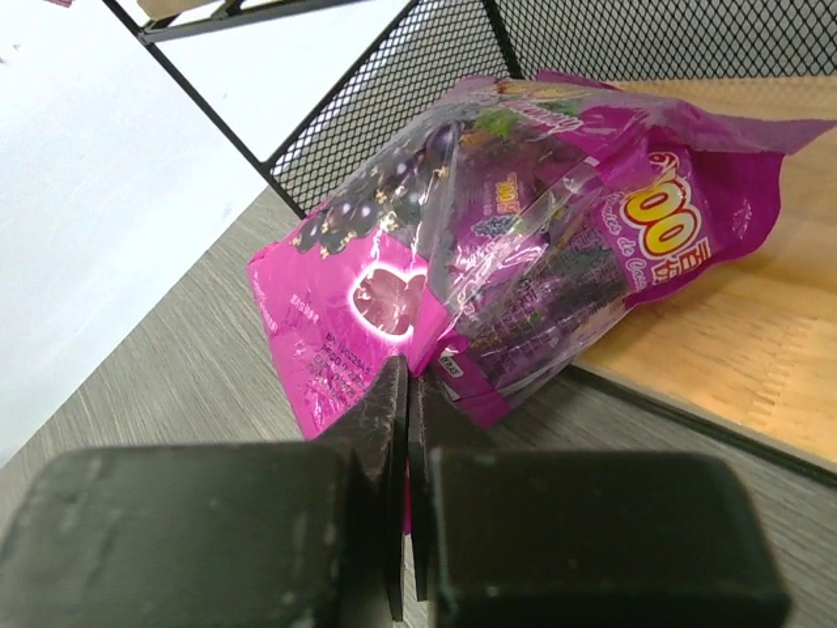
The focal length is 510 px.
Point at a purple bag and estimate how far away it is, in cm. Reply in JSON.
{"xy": [539, 208], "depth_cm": 14.0}
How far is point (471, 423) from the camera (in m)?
0.096
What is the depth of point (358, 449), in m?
0.082
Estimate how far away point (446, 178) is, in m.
0.157
